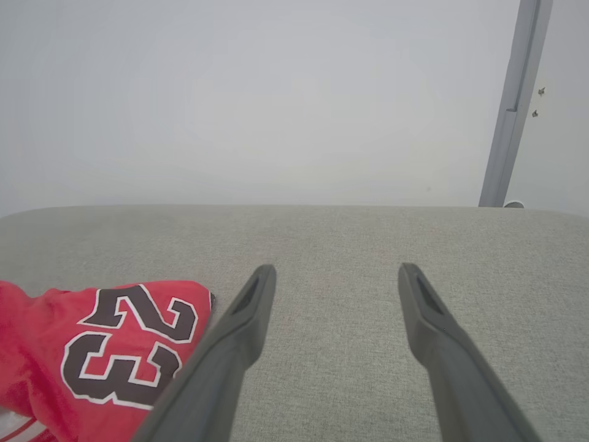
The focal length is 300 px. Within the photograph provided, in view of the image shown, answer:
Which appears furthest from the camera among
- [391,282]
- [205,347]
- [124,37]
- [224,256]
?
[124,37]

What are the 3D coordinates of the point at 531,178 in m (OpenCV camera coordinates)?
(0.506, -0.091, 0.587)

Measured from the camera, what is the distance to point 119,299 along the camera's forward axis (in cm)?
25.0

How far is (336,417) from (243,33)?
1.842 feet

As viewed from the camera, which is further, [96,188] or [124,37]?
[96,188]

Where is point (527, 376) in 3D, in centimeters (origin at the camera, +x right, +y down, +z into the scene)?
(17.4, 11.7, 20.5)

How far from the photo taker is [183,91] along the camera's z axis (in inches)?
23.40

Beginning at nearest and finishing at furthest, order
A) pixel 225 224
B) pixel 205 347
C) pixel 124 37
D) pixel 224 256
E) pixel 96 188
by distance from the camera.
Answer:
pixel 205 347 < pixel 224 256 < pixel 225 224 < pixel 124 37 < pixel 96 188

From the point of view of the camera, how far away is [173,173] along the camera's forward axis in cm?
69.6

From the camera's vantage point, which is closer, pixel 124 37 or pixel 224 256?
pixel 224 256

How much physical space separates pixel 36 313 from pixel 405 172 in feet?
1.863

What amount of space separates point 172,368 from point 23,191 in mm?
822

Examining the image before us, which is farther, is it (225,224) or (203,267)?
(225,224)

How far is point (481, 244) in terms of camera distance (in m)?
0.337

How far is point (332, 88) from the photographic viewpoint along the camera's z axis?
1.765 ft

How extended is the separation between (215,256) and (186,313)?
0.367 feet

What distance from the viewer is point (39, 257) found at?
17.28 inches

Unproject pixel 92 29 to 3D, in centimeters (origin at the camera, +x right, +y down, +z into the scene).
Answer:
(-35.0, -33.4, 55.1)

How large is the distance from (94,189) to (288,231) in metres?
0.582

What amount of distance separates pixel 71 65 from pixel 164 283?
565mm

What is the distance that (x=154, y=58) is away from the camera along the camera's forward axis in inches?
22.41

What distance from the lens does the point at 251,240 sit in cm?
39.5

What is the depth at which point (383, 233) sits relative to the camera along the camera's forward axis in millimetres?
378
